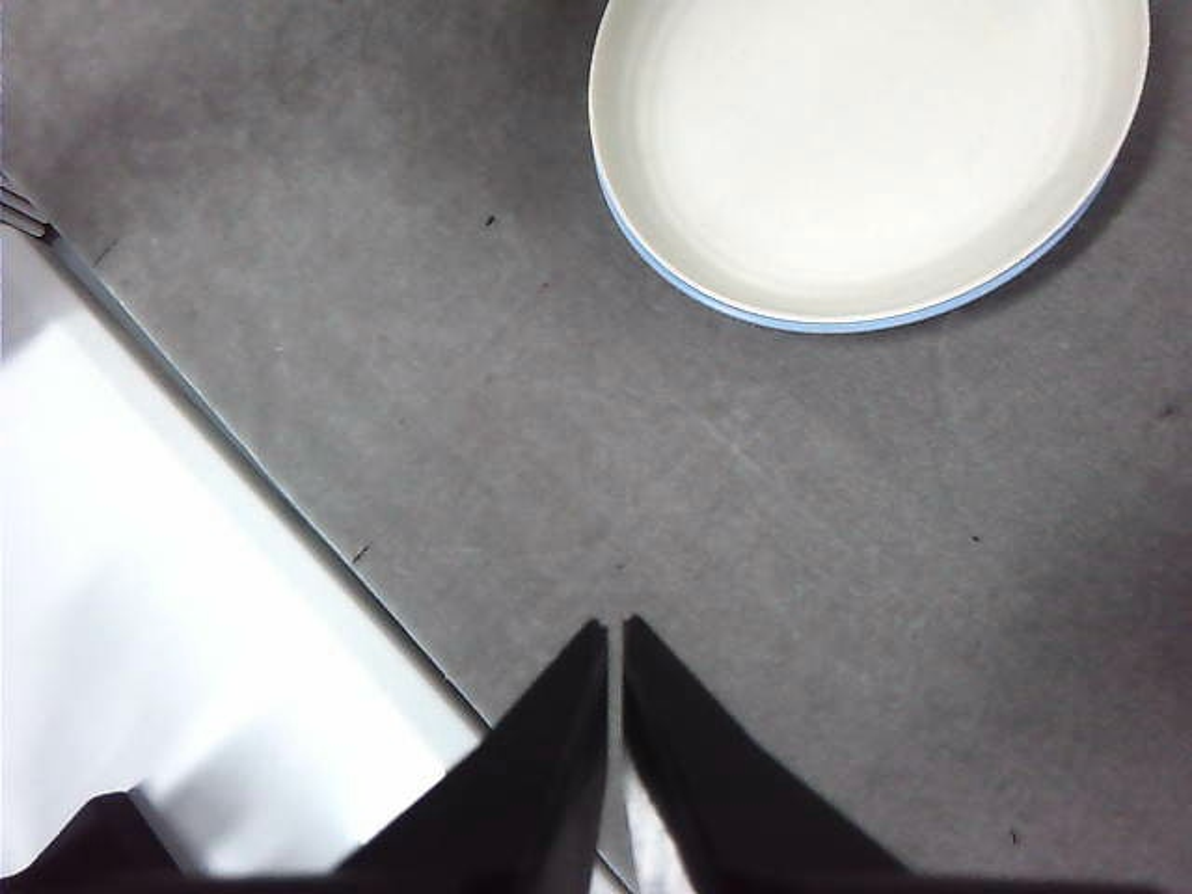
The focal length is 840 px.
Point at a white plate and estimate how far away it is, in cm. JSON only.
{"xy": [826, 166], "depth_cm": 33.7}
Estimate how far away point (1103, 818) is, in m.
0.272
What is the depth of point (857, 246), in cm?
32.5
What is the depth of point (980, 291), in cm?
29.6
